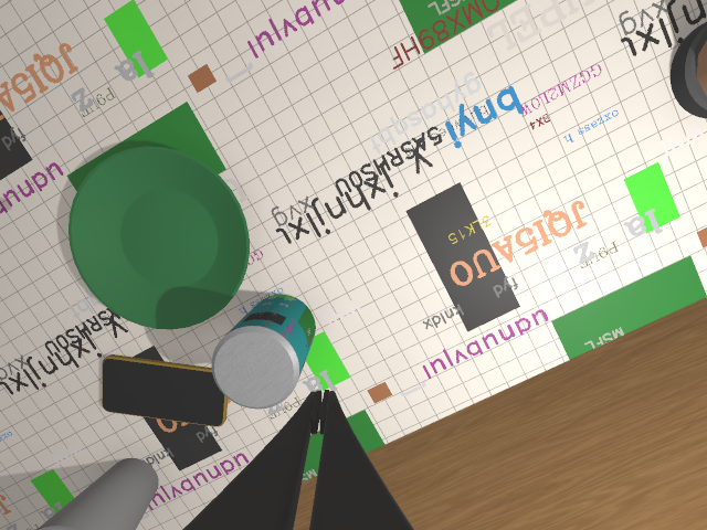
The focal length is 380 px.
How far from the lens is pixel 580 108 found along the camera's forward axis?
0.371 meters

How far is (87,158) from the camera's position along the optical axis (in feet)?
1.300

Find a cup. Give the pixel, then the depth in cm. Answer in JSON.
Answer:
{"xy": [111, 500], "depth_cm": 39.0}

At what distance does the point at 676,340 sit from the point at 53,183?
44.50 inches

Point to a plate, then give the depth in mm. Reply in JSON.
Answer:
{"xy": [159, 237], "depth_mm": 404}

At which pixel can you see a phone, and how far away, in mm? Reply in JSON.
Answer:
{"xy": [161, 391], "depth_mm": 431}

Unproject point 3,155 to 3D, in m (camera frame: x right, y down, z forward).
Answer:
(-0.367, -0.115, 0.399)

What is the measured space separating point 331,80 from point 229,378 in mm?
294

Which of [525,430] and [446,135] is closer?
[446,135]

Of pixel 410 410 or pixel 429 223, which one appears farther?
pixel 410 410

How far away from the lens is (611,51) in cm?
36.1

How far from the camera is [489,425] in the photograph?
87.2 cm

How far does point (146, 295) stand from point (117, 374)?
0.338 feet

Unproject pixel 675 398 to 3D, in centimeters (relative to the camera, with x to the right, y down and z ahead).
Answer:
(59.1, 24.4, 69.8)

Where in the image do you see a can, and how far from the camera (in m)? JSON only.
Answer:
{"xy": [264, 352], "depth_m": 0.310}

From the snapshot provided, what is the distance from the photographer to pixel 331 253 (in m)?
0.405

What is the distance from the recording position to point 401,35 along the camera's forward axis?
36.5 cm

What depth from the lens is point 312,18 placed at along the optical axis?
0.365 metres

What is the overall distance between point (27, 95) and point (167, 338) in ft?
0.939

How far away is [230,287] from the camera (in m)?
0.393

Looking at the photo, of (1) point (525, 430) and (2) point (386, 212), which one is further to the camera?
(1) point (525, 430)
